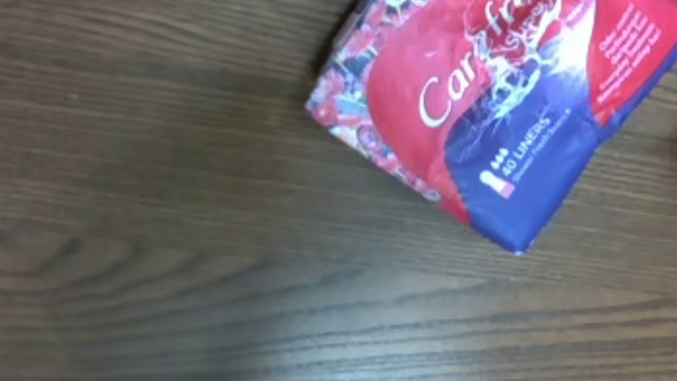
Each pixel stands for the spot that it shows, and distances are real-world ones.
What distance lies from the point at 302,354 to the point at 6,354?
15.1cm

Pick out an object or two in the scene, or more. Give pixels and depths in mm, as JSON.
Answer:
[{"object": "pack", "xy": [503, 68], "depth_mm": 251}]

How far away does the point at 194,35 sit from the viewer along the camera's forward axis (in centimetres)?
31.4

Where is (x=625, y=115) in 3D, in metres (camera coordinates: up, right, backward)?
(0.032, 0.120, -0.250)

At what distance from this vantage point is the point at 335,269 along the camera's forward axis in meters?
0.34

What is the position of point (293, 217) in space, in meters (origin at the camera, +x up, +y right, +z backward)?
(-0.014, -0.022, -0.331)

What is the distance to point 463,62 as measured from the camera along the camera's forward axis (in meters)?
0.25

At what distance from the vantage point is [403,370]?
347mm

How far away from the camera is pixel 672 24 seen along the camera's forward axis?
0.24 meters

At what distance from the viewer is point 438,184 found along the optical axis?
0.27 m

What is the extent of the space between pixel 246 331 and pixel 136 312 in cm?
5.7

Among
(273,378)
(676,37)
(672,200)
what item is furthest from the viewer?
(273,378)

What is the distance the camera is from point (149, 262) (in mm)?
340

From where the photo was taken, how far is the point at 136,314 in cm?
34.6

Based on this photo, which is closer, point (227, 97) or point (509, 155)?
point (509, 155)

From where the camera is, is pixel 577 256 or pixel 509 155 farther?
pixel 577 256

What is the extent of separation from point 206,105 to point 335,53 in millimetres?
80

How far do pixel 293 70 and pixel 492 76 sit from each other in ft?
0.34
